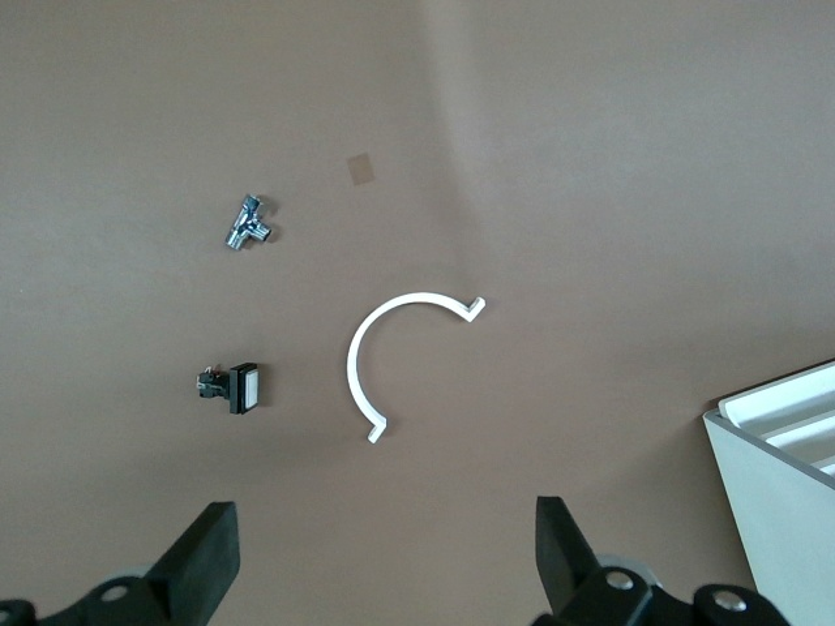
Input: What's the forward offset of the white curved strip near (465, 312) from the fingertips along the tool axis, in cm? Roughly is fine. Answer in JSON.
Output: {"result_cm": 38}
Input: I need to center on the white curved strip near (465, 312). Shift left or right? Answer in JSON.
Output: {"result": "right"}
